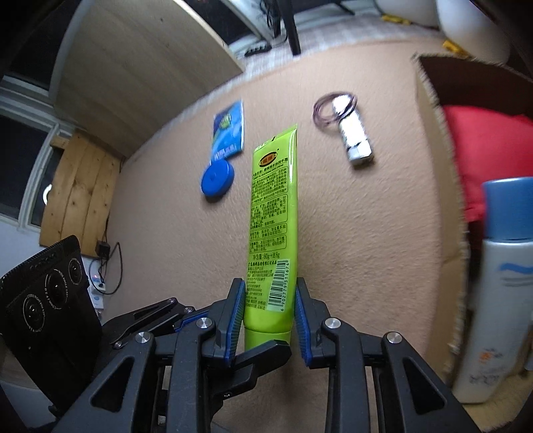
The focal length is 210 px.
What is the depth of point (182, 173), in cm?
32.1
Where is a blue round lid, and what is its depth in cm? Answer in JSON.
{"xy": [217, 179], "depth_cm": 24.1}
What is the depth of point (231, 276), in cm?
21.5
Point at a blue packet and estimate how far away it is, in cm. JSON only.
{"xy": [228, 137], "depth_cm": 26.2}
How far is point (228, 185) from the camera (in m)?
0.24
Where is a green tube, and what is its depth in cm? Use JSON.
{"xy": [272, 256], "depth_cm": 11.4}
